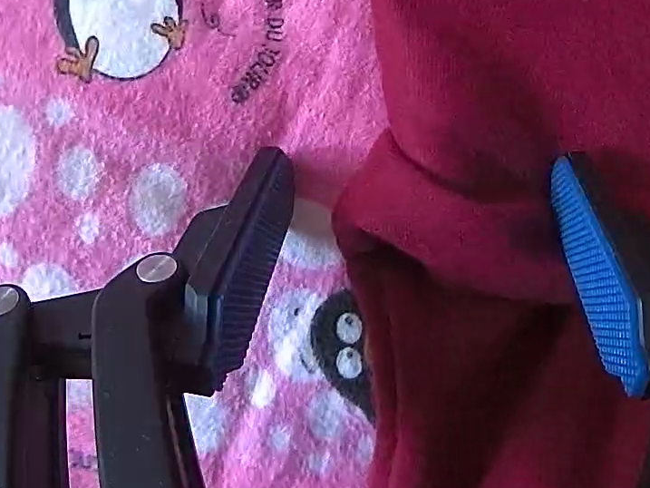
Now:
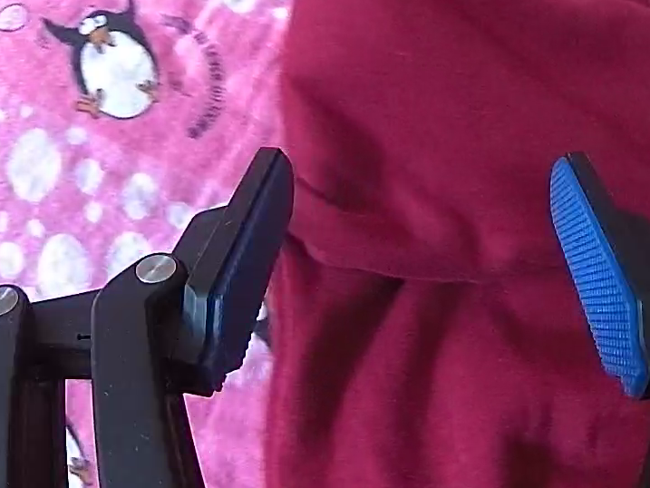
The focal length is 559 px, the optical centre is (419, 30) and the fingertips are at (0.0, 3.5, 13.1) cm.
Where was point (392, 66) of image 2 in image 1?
out of view
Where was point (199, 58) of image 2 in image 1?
out of view
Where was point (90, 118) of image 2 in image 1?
[78, 83]
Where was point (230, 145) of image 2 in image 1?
[296, 110]
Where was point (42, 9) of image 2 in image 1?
out of view
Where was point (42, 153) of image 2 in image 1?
[11, 143]
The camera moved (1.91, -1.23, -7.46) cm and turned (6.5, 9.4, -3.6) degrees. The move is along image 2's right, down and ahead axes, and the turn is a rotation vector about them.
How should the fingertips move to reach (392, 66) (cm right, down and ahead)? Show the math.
In image 1: out of view, so can't triangulate
Depth ~ 19.9 cm
Right of the camera = (x - centre x) * depth / focal length = (392 - 419) * 19.9 / 559 = -1.0 cm
Down from the camera = (y - centre y) * depth / focal length = (66 - 30) * 19.9 / 559 = 1.3 cm
Offset = (right, down, depth) - fingertips = (-1.0, 1.3, 19.9) - (0.0, 3.5, 13.1) = (-1.0, -2.2, 6.8) cm
Between the fingers? no
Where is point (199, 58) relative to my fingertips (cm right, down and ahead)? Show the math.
In image 1: out of view, so can't triangulate
Depth ~ 20.4 cm
Right of the camera ~ -8.5 cm
Down from the camera ~ 1.1 cm
Offset = (right, down, depth) - fingertips = (-8.5, 1.1, 20.4) - (0.0, 3.5, 13.1) = (-8.5, -2.4, 7.3) cm
Between the fingers? no
